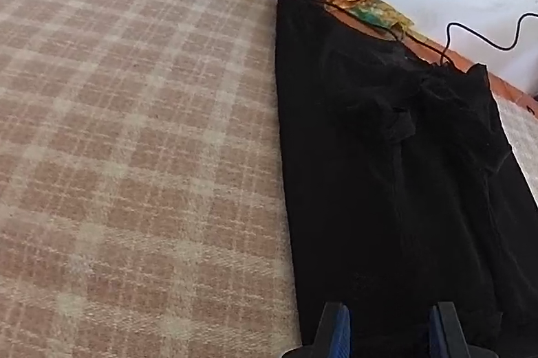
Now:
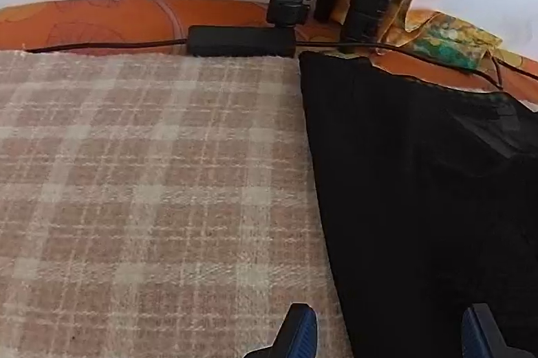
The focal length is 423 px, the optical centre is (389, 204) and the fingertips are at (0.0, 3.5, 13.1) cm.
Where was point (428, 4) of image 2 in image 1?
out of view
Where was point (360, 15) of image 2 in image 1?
out of view
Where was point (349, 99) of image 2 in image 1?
[302, 16]
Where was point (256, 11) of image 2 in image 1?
out of view
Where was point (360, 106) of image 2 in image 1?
[307, 20]
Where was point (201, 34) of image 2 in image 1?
out of view
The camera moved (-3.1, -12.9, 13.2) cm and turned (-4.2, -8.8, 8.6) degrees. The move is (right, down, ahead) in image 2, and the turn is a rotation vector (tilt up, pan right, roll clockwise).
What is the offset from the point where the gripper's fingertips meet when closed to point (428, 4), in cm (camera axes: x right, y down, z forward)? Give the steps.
In image 1: out of view, so can't triangulate
Estimated depth ~ 31.2 cm
Right of the camera ~ 3.1 cm
Down from the camera ~ -16.1 cm
From the fingertips = (right, down, depth) - fingertips = (3.1, -16.1, 31.2) - (0.0, 3.5, 13.1) = (3.1, -19.6, 18.1) cm
Would closing now pinch that exact spot? no
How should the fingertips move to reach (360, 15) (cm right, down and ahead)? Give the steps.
In image 1: out of view, so can't triangulate
Estimated depth ~ 24.7 cm
Right of the camera ~ -1.8 cm
Down from the camera ~ -11.9 cm
From the fingertips = (right, down, depth) - fingertips = (-1.8, -11.9, 24.7) - (0.0, 3.5, 13.1) = (-1.8, -15.4, 11.6) cm
Would closing now pinch that exact spot? no
